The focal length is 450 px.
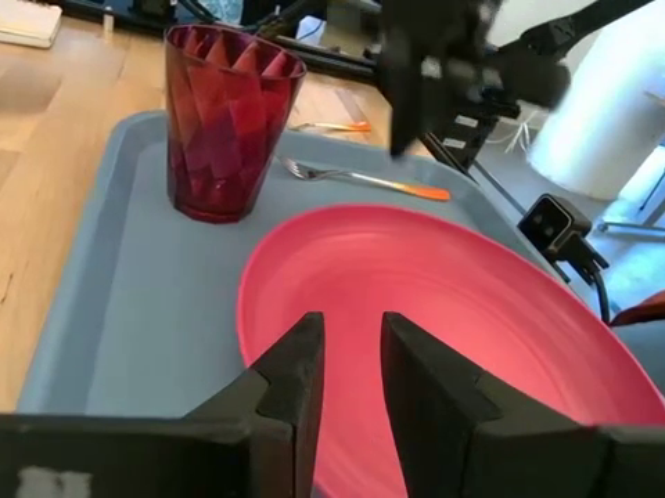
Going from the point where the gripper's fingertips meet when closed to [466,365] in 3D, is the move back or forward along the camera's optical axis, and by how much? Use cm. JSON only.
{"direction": "back", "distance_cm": 3.3}

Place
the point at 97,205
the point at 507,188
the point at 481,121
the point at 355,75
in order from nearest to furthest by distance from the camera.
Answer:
the point at 97,205
the point at 355,75
the point at 481,121
the point at 507,188

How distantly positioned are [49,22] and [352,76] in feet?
1.476

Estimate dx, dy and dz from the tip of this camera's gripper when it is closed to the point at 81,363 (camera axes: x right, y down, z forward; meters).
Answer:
(-0.120, 0.032, 0.089)

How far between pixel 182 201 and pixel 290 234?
0.289ft

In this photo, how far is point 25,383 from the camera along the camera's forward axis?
6.75 inches

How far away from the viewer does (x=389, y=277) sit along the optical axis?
1.092ft

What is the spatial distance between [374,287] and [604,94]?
332.0 cm

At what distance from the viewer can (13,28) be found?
0.468 m

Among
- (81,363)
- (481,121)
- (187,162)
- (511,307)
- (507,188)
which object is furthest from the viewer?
(507,188)

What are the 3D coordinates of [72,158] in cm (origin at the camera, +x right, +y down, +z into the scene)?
(-20.3, -7.1, 33.9)

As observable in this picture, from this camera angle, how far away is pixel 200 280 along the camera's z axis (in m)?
0.278

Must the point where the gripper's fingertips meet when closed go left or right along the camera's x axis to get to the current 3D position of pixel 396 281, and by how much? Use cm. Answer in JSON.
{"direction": "right", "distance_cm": 4.2}

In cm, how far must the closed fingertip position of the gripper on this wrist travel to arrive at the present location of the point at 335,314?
17.6

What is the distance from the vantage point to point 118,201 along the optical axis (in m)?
0.290

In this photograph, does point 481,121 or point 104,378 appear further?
point 481,121

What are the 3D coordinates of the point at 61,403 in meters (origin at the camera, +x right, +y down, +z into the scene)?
(-0.112, 0.064, 0.177)

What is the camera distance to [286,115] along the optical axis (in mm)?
290

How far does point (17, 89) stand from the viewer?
39.5 centimetres

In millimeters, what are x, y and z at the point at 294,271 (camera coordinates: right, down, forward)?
(-25, 15, 290)

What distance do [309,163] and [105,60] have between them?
286 millimetres

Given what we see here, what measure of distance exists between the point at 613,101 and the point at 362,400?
341.0 centimetres

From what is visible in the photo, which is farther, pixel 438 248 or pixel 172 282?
pixel 438 248

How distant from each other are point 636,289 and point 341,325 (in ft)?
8.622

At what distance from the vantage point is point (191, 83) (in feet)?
0.864

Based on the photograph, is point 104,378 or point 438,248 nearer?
point 104,378

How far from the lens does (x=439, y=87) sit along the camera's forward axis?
1.094 ft
